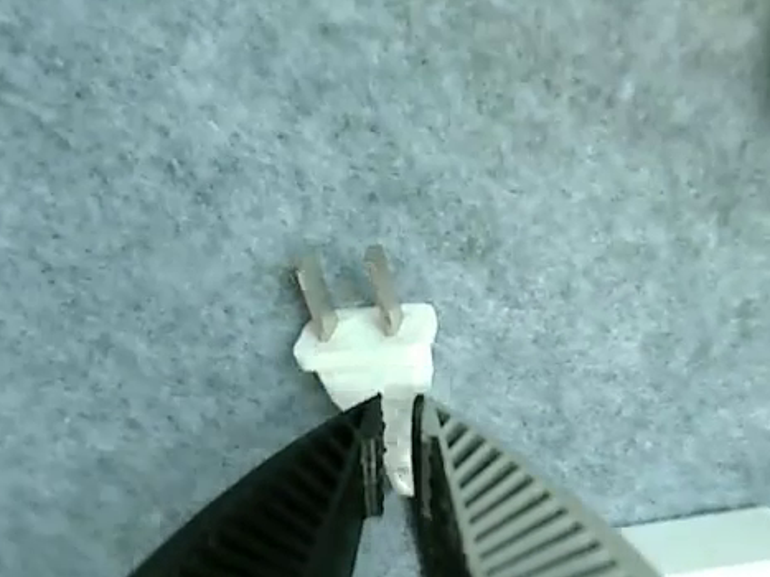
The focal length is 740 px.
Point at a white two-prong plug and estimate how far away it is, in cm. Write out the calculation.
Pixel: (370, 350)
Edges: (302, 368), (432, 371)
Size in pixels = sqrt((432 - 302)^2 + (371 - 368)^2) = 130 px
Real size ≈ 2.4 cm
Depth = focal length * real size / size in pixels = 740 * 2.4 / 130 = 13.7 cm
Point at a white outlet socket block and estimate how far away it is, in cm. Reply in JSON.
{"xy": [737, 567], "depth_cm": 14.5}
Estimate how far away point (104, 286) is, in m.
0.14
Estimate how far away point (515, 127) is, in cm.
12.8
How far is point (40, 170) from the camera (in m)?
0.13
